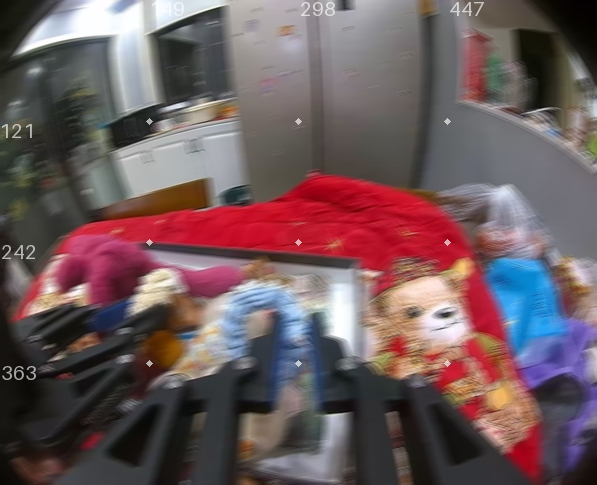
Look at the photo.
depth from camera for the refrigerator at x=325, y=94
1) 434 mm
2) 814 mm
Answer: 2
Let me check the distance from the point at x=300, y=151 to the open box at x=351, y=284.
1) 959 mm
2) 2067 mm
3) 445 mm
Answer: 1
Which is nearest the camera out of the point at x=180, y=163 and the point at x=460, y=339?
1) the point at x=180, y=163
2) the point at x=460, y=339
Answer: 2
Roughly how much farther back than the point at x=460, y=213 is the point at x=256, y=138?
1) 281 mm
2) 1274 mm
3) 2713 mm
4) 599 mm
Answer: 4
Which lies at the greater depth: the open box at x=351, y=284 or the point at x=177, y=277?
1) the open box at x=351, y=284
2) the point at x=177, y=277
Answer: 1
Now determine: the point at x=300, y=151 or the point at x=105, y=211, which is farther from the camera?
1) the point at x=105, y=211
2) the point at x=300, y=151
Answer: 2
